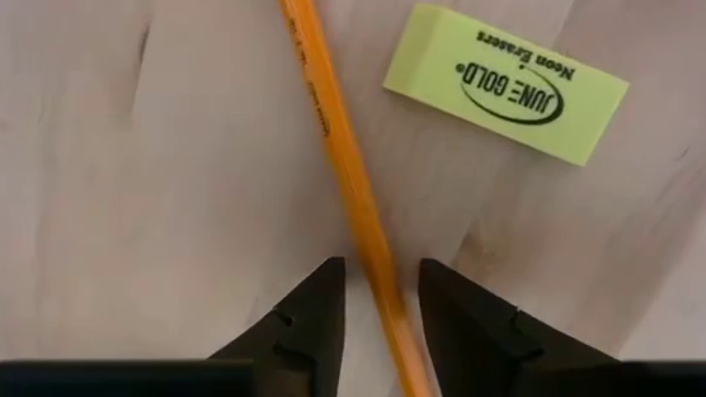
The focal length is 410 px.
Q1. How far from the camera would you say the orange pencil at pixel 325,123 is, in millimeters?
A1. 87 mm

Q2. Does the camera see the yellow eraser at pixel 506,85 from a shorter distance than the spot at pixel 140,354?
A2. yes

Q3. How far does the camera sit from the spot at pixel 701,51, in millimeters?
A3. 78 mm

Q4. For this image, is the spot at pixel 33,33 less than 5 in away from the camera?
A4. yes

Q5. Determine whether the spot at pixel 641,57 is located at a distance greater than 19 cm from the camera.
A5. no

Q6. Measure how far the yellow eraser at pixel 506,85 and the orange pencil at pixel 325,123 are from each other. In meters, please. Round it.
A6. 0.04 m

